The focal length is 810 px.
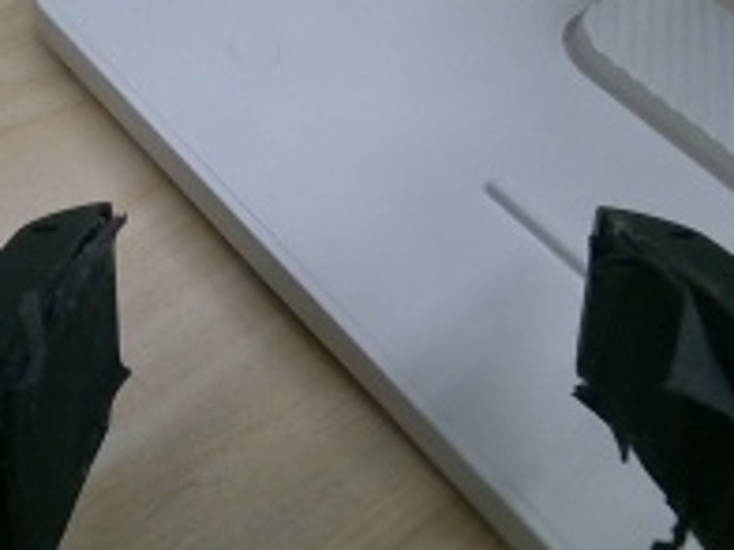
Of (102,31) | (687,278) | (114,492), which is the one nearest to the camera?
(687,278)

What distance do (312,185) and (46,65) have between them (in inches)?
2.36

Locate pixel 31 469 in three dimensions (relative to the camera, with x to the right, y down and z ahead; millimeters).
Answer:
(-25, 15, 60)

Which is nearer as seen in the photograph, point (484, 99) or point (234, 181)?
point (234, 181)

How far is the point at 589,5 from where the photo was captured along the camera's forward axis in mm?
175

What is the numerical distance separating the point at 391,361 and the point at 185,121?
5.2 centimetres

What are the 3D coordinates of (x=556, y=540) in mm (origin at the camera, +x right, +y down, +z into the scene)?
(25, 35, 114)

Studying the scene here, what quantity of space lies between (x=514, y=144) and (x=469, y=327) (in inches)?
1.56

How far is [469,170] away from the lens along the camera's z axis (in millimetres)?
141

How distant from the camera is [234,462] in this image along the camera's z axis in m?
0.118

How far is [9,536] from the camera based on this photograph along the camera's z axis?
5.8 centimetres

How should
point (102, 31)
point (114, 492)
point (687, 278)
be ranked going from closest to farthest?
1. point (687, 278)
2. point (114, 492)
3. point (102, 31)

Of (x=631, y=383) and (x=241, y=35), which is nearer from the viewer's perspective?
(x=631, y=383)

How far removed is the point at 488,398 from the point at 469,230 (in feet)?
0.094

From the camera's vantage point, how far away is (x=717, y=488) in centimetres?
7.4

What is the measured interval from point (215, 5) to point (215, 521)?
91 mm

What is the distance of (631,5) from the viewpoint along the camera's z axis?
178 mm

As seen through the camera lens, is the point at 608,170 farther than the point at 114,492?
Yes

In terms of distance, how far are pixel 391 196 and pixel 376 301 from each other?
0.065 ft

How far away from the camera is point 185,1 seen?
0.145 m

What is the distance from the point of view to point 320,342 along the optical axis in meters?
0.132

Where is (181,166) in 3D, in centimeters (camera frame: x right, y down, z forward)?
(-3.0, -1.8, 12.9)

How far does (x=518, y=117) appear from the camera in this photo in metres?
0.151
